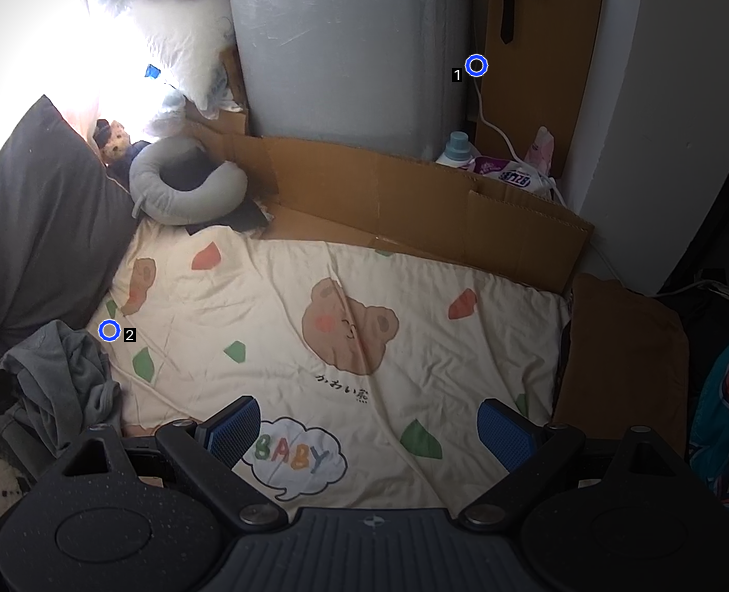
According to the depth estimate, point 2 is 77cm from the camera.
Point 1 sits 83cm from the camera.
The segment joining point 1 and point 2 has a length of 112cm.
